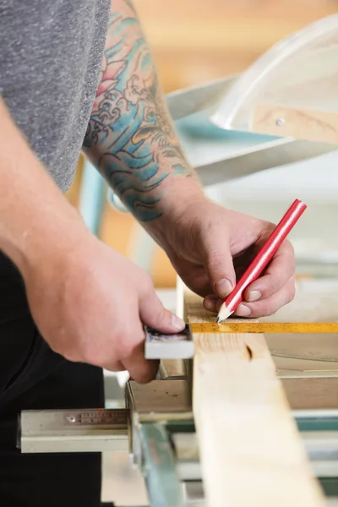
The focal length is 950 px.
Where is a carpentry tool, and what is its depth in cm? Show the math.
Location: (262, 258)
Edges: (218, 321), (302, 202)
Span in pixels = √((302 − 218)² + (321 − 202)²) = 146 px
True span ≈ 14.5 cm
Distance = focal length × true span / span in pixels = 950 × 14.5 / 146 = 94.3 cm
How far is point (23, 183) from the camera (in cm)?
73.5
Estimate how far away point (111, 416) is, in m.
0.806
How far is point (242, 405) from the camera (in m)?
0.739
